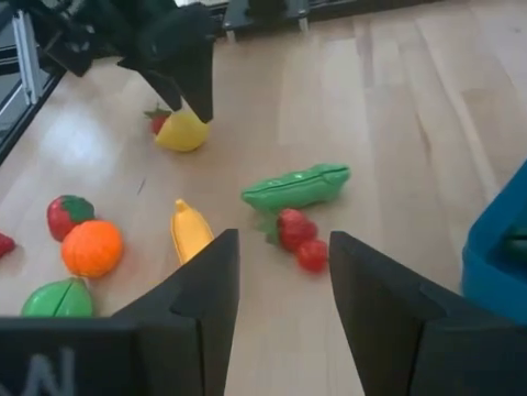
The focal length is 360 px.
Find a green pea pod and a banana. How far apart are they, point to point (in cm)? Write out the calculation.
Green pea pod: pixel (306, 187), depth: about 30.5 cm
Banana: pixel (191, 232), depth: about 29.2 cm
Gap in the image plane: about 10.3 cm
Depth gap = 30.5 - 29.2 = 1.3 cm
Total distance = sqrt(gap in the image plane^2 + depth gap^2) = sqrt(10.3^2 + 1.3^2) = 10.4 cm
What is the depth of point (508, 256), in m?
0.243
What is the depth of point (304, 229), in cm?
28.4
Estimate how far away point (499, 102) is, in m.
0.344
